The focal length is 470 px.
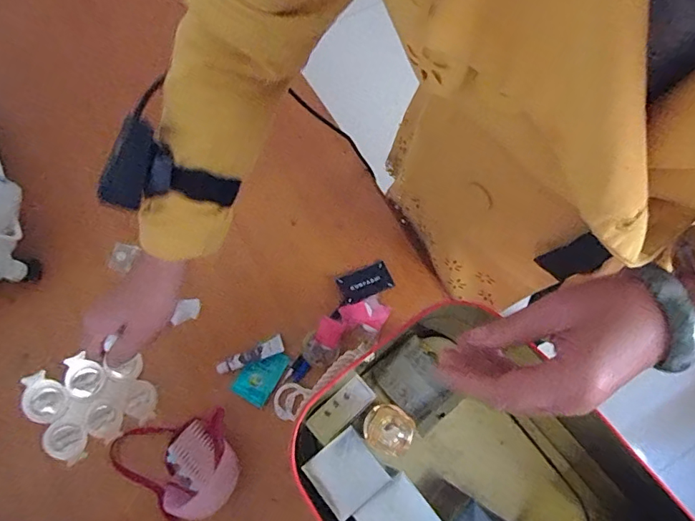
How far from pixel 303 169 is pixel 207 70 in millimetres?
335

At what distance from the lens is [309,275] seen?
2.147 feet

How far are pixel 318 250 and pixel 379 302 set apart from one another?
0.12 metres

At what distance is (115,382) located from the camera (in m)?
0.46

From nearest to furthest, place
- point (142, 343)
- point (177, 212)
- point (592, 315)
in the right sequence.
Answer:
point (592, 315) → point (177, 212) → point (142, 343)

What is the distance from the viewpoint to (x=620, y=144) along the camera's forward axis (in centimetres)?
19.0

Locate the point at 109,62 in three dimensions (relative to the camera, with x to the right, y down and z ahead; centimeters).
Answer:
(-53.7, -44.6, 105.5)

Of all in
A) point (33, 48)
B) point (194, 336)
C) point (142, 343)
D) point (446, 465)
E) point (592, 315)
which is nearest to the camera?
point (592, 315)

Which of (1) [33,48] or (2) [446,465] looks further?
(1) [33,48]

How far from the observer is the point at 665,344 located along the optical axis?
265mm

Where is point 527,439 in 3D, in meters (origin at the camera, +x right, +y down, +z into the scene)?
(0.207, 0.206, 0.539)

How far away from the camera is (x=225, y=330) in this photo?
611mm

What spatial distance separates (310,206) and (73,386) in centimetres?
36.7

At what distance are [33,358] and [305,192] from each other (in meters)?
0.42

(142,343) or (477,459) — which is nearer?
(142,343)

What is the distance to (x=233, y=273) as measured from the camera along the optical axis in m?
0.63

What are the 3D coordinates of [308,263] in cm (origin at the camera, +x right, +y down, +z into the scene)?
(-5.4, 0.4, 65.8)

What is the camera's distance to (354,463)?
37.9 cm

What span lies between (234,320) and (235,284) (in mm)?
48

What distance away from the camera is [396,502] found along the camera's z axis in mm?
366

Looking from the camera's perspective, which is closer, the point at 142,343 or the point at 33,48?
the point at 142,343

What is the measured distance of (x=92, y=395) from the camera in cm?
45.2

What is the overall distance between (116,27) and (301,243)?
31.66 inches
